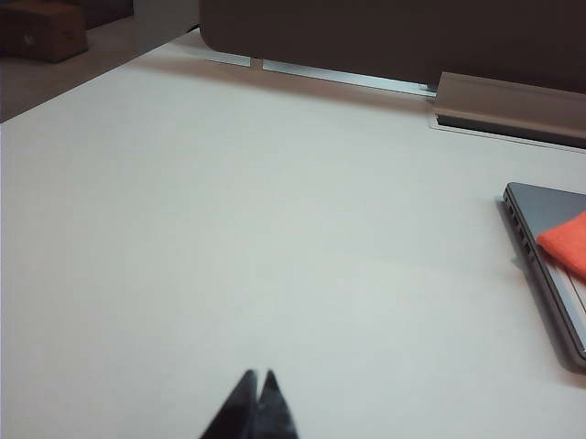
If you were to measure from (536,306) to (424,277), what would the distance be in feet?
0.276

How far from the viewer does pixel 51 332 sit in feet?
0.849

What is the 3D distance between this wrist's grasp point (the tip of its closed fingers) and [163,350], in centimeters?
18.2

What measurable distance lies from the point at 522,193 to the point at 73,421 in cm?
41.9

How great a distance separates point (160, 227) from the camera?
357mm

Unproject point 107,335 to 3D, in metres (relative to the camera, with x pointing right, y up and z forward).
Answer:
(-0.121, -0.072, 0.261)

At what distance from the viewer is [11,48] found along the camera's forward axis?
253.4 centimetres

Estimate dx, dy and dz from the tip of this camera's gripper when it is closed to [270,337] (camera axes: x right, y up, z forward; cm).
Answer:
(-1.0, -3.8, 17.7)

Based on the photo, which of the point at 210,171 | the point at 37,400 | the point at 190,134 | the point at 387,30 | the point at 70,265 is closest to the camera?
the point at 37,400

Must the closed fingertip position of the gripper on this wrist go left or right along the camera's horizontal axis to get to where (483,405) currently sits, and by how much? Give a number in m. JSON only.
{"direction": "right", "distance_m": 0.116}

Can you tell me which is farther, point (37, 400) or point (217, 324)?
point (217, 324)

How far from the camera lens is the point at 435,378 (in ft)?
0.845

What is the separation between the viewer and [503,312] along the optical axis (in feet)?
1.021

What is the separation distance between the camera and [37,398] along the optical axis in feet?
0.732

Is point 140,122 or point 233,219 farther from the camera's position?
point 140,122

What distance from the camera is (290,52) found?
2.387 ft

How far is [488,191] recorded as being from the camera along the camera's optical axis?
1.540ft

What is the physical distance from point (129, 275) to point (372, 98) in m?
0.534

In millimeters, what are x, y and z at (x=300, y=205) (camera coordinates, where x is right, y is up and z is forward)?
(0, 15, 408)

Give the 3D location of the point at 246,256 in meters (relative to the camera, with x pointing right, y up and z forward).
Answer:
(-0.044, -0.029, 0.336)

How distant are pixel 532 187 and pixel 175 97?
0.488 metres

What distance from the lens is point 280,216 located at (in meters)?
0.389

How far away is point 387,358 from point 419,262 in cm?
10.9

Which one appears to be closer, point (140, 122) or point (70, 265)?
point (70, 265)

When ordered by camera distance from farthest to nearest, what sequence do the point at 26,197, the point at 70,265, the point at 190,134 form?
the point at 190,134 > the point at 26,197 > the point at 70,265

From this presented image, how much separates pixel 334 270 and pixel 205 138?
269mm

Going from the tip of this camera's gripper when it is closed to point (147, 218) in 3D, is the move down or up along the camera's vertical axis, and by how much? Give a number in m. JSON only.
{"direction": "up", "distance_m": 0.040}
